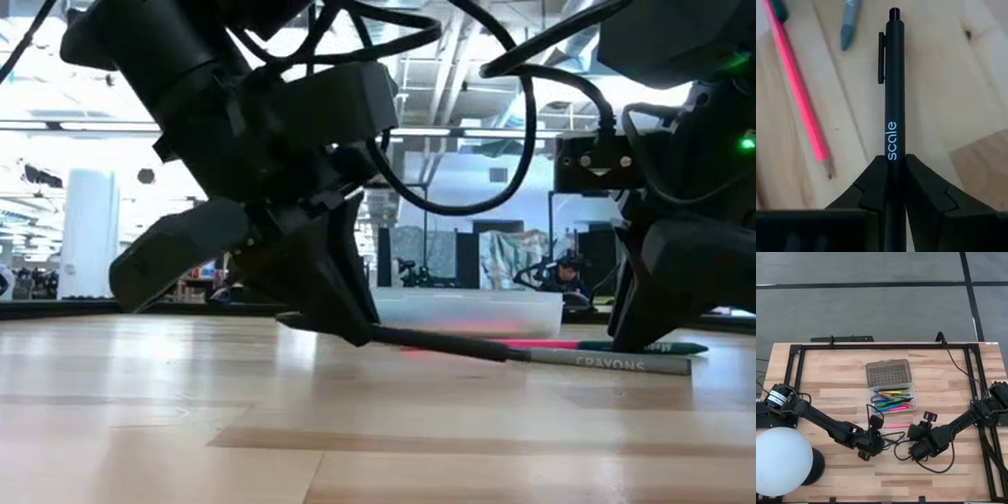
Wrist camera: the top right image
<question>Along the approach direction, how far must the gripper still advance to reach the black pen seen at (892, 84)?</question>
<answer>1.3 centimetres</answer>
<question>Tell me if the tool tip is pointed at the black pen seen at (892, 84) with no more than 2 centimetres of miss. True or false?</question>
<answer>false</answer>
